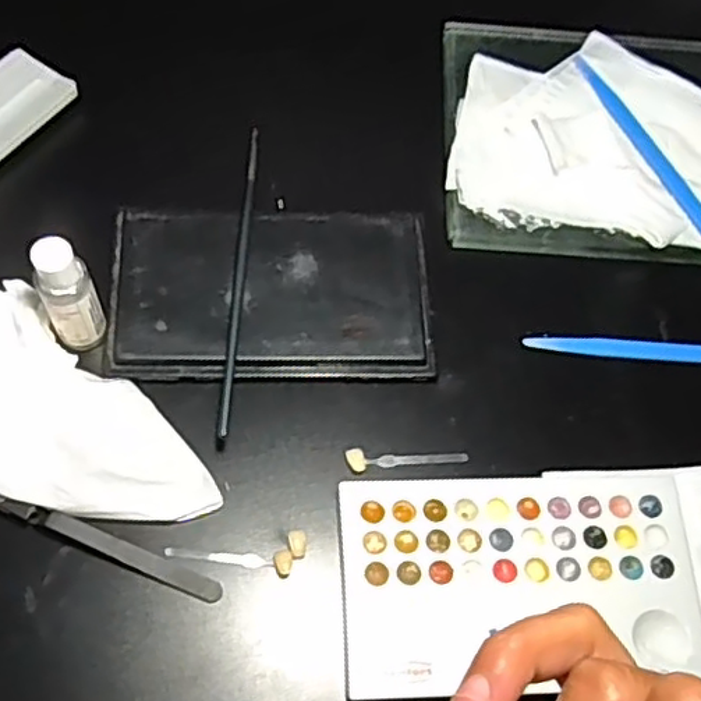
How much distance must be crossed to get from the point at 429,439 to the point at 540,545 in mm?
70

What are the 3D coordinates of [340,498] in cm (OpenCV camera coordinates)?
(-0.5, 6.6, 34.3)

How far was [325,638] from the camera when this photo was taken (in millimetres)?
316

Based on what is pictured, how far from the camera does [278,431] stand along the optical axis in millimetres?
367

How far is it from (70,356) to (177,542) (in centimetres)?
10.3

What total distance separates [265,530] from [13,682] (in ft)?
0.392

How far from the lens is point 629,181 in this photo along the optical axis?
1.430 feet

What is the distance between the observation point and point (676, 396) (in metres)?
0.389

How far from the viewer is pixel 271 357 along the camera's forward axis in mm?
373

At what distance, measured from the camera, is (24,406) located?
0.344 meters

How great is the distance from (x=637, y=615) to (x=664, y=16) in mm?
500

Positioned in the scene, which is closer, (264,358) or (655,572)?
(655,572)

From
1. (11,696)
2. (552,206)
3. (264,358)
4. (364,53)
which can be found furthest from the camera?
(364,53)

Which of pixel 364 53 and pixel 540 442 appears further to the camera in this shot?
pixel 364 53

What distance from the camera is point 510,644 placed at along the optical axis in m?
0.200

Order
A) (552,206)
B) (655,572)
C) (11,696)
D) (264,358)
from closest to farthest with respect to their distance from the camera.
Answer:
(11,696)
(655,572)
(264,358)
(552,206)

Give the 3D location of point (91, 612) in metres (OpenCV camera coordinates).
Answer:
(-0.109, 0.111, 0.318)

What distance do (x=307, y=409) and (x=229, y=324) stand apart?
53 millimetres

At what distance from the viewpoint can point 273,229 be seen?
0.403 meters

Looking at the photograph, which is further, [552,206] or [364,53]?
[364,53]

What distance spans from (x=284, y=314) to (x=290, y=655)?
157 millimetres

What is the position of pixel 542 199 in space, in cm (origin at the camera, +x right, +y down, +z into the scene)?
(9.7, -7.3, 42.7)

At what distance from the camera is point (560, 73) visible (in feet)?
1.540
